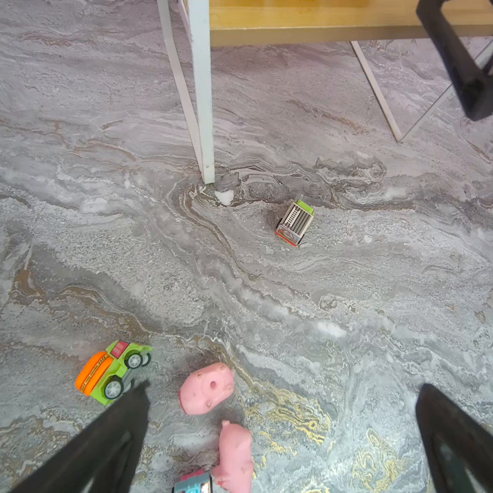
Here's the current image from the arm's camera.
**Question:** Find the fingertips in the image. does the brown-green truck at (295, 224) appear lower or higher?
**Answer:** Higher.

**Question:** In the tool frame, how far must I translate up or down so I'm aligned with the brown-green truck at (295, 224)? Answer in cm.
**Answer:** Down by 2.4 cm.

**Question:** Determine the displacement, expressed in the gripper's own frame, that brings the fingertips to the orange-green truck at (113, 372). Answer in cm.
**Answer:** Left by 13.3 cm; down by 9.6 cm; forward by 8.9 cm.

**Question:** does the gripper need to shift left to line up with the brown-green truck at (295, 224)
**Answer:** Nope.

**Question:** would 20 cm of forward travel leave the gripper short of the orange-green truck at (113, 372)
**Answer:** Nope.

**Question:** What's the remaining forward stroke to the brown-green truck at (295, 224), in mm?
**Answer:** 198 mm.

